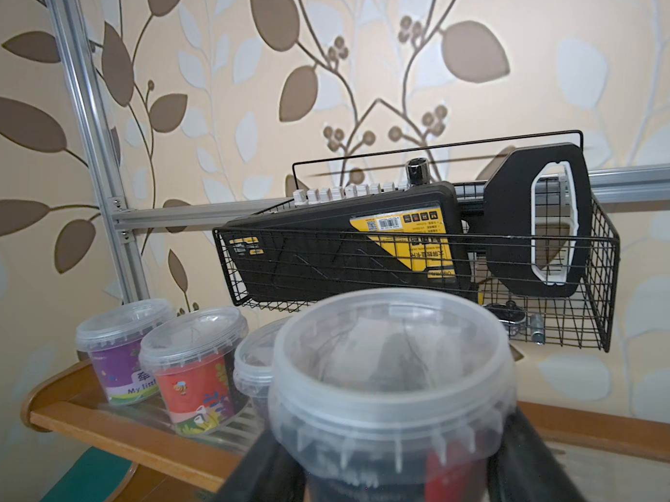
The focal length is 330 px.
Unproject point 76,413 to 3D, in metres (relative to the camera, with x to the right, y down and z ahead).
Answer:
(-0.210, 0.125, 0.320)

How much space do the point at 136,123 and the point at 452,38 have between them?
0.599m

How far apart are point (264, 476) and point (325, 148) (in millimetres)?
432

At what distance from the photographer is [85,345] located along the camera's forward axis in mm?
309

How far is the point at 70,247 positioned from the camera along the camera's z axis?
70.1 cm

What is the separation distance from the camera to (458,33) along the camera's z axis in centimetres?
33.4

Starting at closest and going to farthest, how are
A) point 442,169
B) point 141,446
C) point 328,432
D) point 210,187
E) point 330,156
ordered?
point 328,432 → point 141,446 → point 442,169 → point 330,156 → point 210,187

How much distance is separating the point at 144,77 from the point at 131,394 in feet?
1.763

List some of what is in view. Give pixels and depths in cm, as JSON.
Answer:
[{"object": "purple tub", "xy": [122, 376], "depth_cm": 31.2}]

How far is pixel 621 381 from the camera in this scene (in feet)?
1.104

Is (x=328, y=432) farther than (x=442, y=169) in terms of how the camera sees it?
No

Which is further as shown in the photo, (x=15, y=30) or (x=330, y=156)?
(x=15, y=30)

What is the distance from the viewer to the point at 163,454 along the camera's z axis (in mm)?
247

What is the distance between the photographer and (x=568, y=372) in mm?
365

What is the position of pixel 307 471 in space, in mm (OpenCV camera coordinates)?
(-5, 43, 73)

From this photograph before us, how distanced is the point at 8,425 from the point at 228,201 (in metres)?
0.487

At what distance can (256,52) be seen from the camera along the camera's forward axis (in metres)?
0.489

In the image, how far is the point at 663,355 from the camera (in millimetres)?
309
